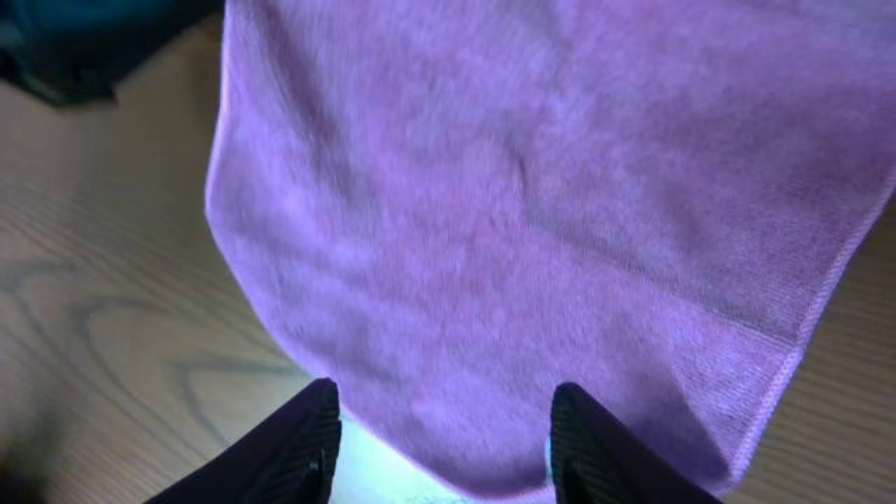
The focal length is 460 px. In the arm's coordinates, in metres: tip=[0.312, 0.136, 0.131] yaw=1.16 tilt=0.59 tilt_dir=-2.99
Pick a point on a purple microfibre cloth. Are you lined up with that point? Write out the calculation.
Purple microfibre cloth: at (549, 193)
Going straight down, the gripper lands at: (539, 335)
Offset right in the picture ≈ 0.006 m
Offset up in the picture ≈ 0.071 m
Picture right, in the arm's axes = (cos(yaw), sin(yaw)) = (cos(1.16), sin(1.16)) = (0.399, 0.917)
Picture up, in the arm's axes = (-sin(yaw), cos(yaw)) = (-0.917, 0.399)
Move = offset right · picture right + offset up · picture up = 0.006 · (0.399, 0.917) + 0.071 · (-0.917, 0.399) = (-0.063, 0.034) m
Goal = tip + move = (0.312, 0.136) + (-0.063, 0.034) = (0.249, 0.170) m
Length of the move = √((-0.063)² + 0.034²) = 0.072 m
Lined up (within 0.02 m)? 0.072 ≥ 0.02, so no
